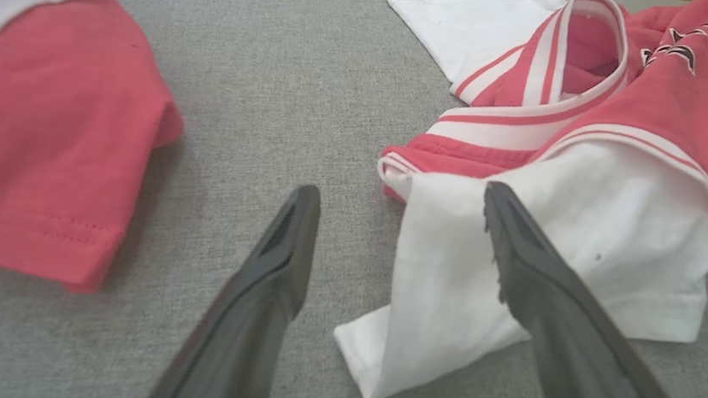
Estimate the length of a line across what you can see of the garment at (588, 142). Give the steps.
True size ≈ 14.5 cm
Opposite edges: (536, 29), (681, 341)
Size in pixels = √((681 - 536)² + (341 - 29)²) = 344 px
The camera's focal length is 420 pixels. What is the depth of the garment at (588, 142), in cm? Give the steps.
Depth = focal length · true size / size in pixels = 420 · 14.5 / 344 = 17.7 cm
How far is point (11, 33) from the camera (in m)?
0.129
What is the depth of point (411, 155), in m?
0.157
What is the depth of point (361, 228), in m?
0.160
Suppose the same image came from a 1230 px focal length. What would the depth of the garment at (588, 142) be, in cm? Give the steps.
Depth = focal length · true size / size in pixels = 1230 · 14.5 / 344 = 51.8 cm
